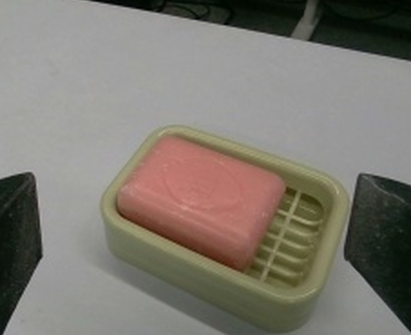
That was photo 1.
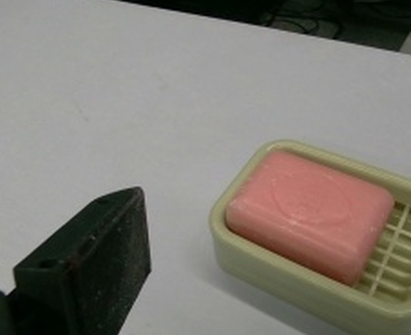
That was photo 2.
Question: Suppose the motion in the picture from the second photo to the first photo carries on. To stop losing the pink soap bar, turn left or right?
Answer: left

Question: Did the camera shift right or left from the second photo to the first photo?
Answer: right

